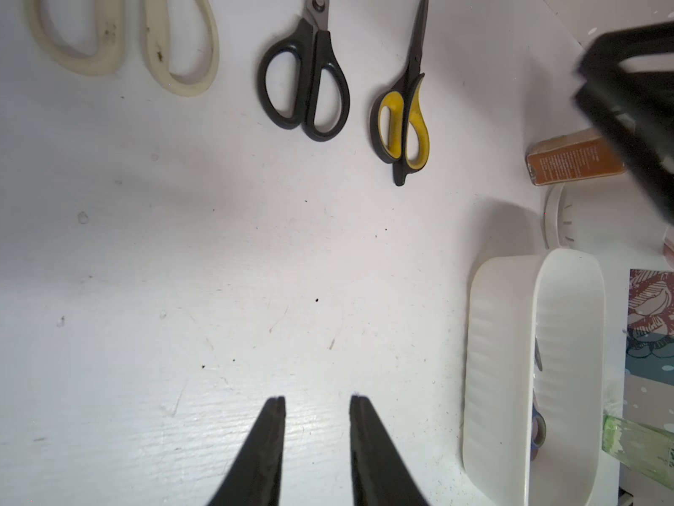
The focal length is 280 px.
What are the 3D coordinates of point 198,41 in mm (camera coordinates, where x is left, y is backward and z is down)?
(83, -161, -118)

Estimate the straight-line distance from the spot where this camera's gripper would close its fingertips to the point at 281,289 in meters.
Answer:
0.11

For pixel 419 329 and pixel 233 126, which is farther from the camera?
pixel 419 329

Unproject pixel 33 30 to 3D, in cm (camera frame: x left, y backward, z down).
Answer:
(14.0, -12.0, -9.6)

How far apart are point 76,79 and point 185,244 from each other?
3.57 inches

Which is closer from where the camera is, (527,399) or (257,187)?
(257,187)

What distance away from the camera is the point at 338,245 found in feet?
0.71

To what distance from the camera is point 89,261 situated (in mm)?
136

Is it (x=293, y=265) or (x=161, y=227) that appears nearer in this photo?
(x=161, y=227)

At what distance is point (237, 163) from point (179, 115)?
40 millimetres

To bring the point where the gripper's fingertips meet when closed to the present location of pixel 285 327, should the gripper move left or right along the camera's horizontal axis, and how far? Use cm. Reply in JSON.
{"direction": "left", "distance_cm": 3.0}

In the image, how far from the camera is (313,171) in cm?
20.6

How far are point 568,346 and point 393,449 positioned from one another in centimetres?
37.6

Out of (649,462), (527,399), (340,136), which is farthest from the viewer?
(649,462)

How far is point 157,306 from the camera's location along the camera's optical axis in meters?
0.15

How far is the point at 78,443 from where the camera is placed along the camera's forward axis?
13.5 cm

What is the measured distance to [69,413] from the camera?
133 millimetres

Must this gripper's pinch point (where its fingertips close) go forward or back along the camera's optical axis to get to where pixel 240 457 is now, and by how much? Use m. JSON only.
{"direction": "back", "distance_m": 0.028}

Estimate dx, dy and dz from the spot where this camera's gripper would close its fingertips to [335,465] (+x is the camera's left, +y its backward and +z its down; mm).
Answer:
(-5, -124, 103)

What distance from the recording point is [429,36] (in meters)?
0.27

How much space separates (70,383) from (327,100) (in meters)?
0.22

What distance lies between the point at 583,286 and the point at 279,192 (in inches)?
13.78

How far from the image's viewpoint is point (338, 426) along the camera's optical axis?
221 millimetres

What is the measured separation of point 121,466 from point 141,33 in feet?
0.71

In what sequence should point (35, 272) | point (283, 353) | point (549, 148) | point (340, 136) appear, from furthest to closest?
point (549, 148) → point (340, 136) → point (283, 353) → point (35, 272)

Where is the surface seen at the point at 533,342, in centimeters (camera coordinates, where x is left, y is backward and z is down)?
(-15.8, -24.1, 6.7)

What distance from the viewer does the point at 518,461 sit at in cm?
24.7
